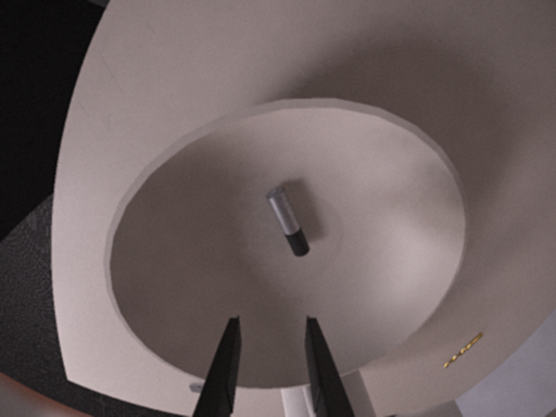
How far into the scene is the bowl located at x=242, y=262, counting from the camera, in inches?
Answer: 6.6 inches.
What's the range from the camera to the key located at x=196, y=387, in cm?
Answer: 25.0 centimeters.
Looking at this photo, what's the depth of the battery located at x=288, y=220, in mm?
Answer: 144 millimeters.
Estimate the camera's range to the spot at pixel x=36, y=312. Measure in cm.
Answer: 133.7 centimeters.
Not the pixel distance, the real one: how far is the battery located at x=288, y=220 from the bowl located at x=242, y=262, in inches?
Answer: 1.8 inches.
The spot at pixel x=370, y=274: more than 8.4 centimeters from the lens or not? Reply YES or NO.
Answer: YES.
